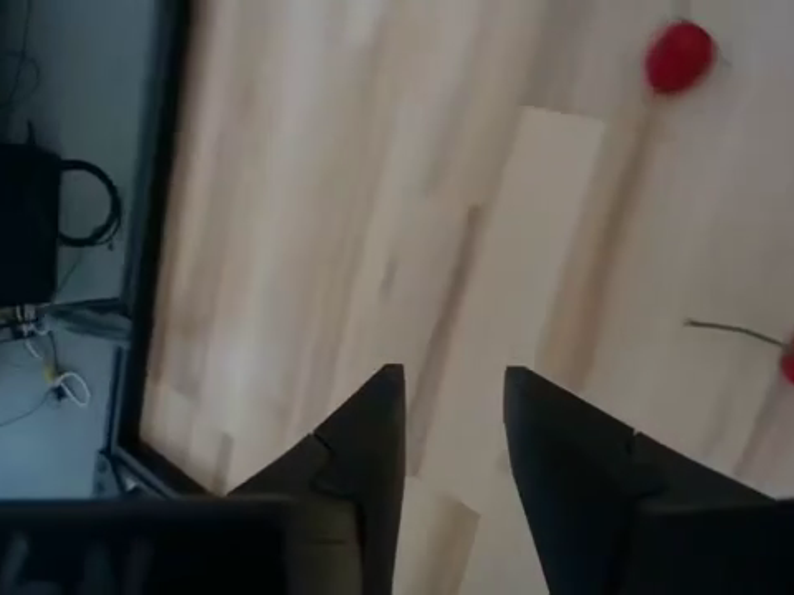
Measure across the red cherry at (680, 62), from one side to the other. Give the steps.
True size ≈ 2.3 cm
Edge pixels: (657, 39), (698, 80)
Size in the image = √((698 − 657)² + (80 − 39)²) = 58 px
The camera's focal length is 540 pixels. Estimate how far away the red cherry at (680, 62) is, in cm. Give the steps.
Depth = focal length × true size ÷ size in the image = 540 × 2.3 ÷ 58 = 21.4 cm
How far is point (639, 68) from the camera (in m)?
0.229
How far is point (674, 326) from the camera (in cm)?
23.0
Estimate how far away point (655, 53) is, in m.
0.213
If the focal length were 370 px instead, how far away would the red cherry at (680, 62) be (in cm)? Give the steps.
Depth = focal length × true size ÷ size in the image = 370 × 2.3 ÷ 58 = 14.7 cm
